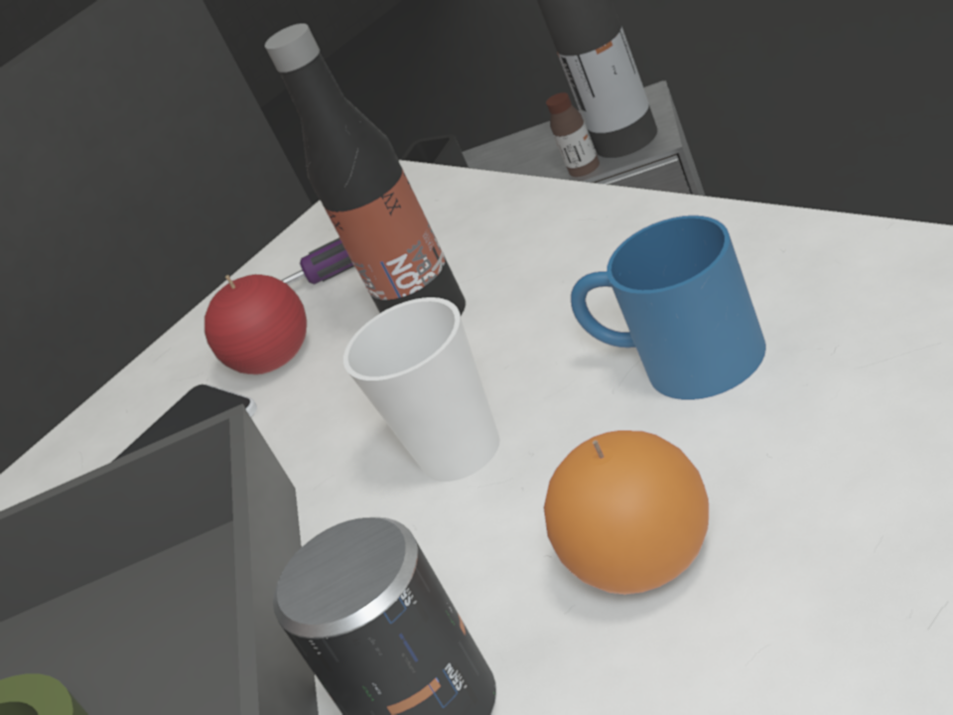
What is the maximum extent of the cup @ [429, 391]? 11.1 cm
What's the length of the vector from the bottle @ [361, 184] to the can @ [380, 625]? 37.3 cm
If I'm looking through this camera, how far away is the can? 62.2 cm
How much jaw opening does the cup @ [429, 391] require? 6.4 cm
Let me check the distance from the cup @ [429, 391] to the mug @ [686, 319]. 15.2 cm
